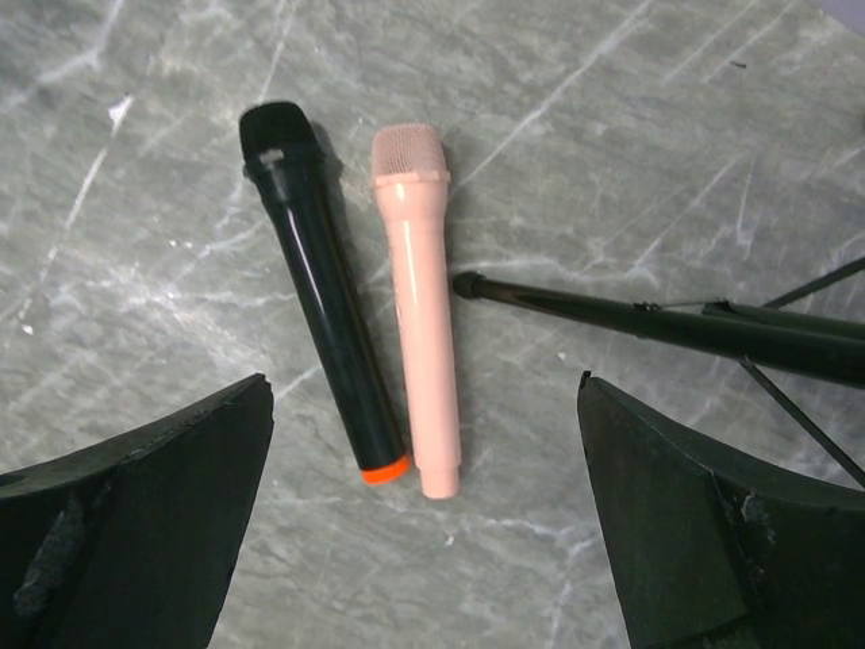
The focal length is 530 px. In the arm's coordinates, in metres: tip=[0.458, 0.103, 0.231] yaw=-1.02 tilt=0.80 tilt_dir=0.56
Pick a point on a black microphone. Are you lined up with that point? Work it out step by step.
Black microphone: pixel (326, 299)
Going straight down, the gripper lands at: (441, 330)
Gap right in the picture ≈ -0.069 m
Gap up in the picture ≈ 0.019 m
Picture right, in the arm's axes = (cos(yaw), sin(yaw)) = (cos(-1.02), sin(-1.02)) = (0.523, -0.852)
Picture up, in the arm's axes = (-sin(yaw), cos(yaw)) = (0.852, 0.523)
Move = gap right × picture right + gap up × picture up = -0.069 × (0.523, -0.852) + 0.019 × (0.852, 0.523) = (-0.020, 0.069) m
Target = tip + move = (0.458, 0.103) + (-0.020, 0.069) = (0.438, 0.172) m
Distance to move = √((-0.020)² + 0.069²) = 0.072 m
Lined up (within 0.02 m)? 0.072 ≥ 0.02, so no
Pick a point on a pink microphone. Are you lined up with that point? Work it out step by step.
Pink microphone: pixel (421, 311)
Going straight down, the gripper lands at: (441, 330)
Gap right in the picture ≈ -0.012 m
Gap up in the picture ≈ 0.011 m
Picture right, in the arm's axes = (cos(yaw), sin(yaw)) = (cos(-1.02), sin(-1.02)) = (0.523, -0.852)
Picture up, in the arm's axes = (-sin(yaw), cos(yaw)) = (0.852, 0.523)
Move = gap right × picture right + gap up × picture up = -0.012 × (0.523, -0.852) + 0.011 × (0.852, 0.523) = (0.003, 0.016) m
Target = tip + move = (0.458, 0.103) + (0.003, 0.016) = (0.461, 0.119) m
Distance to move = √(0.003² + 0.016²) = 0.016 m
Lined up (within 0.02 m)? 0.016 < 0.02, so yes
